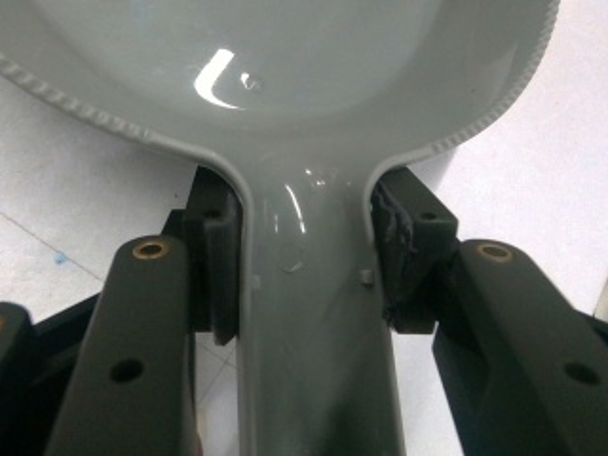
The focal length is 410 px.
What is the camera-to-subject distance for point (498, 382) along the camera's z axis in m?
0.06

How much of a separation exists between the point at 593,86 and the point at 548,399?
167 millimetres

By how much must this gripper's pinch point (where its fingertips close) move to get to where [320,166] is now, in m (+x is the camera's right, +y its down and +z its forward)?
(0.007, -0.010, -0.012)

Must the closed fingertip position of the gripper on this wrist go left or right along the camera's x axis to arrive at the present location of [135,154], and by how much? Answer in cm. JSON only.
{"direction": "left", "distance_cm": 4.2}

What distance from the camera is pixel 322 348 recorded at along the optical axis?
3.17 inches

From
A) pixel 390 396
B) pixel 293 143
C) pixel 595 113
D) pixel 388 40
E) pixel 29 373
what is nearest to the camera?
pixel 29 373

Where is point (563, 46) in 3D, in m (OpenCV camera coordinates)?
(0.102, -0.072, 0.170)

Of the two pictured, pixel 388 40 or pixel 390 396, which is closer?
pixel 390 396

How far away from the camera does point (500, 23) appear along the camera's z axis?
0.12 m

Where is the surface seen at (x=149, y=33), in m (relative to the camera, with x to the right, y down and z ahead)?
(-0.040, -0.050, 0.102)

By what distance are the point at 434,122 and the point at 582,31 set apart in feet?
0.38

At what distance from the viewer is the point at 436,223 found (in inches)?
3.12

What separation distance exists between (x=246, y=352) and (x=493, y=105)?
8.3 cm

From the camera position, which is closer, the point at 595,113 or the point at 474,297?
the point at 474,297

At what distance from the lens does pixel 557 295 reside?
0.231ft

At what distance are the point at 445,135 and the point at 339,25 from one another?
48 mm

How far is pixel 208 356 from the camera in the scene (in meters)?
0.11

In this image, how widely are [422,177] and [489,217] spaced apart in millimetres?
29

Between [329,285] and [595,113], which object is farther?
[595,113]

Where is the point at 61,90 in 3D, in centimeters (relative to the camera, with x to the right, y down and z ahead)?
(-4.6, -2.6, 7.5)

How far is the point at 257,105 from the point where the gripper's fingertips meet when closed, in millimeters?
30

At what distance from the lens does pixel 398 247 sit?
0.08 metres

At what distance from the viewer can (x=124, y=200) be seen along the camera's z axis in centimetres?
10.6

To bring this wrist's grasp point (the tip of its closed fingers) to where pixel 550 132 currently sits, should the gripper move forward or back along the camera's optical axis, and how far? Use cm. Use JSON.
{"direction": "forward", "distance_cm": 5.4}

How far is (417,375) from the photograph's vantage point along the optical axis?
0.13 metres

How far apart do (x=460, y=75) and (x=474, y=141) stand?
0.04 meters

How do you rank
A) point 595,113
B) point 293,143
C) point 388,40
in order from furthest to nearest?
1. point 595,113
2. point 388,40
3. point 293,143
